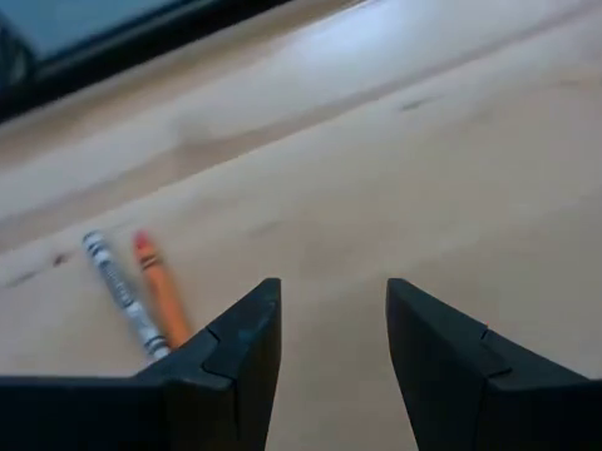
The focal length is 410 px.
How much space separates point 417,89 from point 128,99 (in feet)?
0.549

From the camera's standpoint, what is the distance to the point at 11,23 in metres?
0.269

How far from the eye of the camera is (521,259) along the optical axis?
0.165 m

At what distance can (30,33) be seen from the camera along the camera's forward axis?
26.3 centimetres

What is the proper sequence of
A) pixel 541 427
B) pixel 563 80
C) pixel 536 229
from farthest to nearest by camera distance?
pixel 563 80 > pixel 536 229 > pixel 541 427

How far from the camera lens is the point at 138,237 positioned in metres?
0.204

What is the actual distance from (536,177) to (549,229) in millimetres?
25

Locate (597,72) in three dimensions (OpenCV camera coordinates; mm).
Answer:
(141, -73, 192)

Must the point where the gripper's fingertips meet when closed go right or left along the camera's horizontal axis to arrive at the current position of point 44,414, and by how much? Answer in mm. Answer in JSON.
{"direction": "left", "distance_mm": 32}

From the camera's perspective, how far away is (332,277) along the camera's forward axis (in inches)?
6.97

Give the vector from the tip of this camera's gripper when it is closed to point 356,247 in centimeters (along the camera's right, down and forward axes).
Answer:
(1.5, -1.0, 7.1)

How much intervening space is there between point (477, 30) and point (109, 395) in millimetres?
242

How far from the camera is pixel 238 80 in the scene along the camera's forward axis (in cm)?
23.3

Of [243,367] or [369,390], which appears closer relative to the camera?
[243,367]

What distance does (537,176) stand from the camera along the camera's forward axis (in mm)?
177

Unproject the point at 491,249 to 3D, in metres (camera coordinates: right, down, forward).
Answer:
(0.079, 0.010, 0.169)

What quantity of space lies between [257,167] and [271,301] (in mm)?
129

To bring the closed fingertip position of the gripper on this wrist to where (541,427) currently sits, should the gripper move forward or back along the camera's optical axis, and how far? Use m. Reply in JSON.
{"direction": "back", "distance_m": 0.061}

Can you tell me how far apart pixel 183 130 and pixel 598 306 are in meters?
0.210

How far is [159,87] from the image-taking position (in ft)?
0.797

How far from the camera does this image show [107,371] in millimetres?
179

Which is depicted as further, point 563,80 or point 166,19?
point 166,19

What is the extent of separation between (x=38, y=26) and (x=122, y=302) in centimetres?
20.4

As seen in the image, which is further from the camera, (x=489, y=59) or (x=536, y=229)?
(x=489, y=59)

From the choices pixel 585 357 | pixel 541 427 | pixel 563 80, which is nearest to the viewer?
pixel 541 427

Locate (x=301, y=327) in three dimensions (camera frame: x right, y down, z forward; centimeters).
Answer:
(0.0, 4.3, 17.1)

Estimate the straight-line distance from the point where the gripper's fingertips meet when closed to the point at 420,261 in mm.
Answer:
75
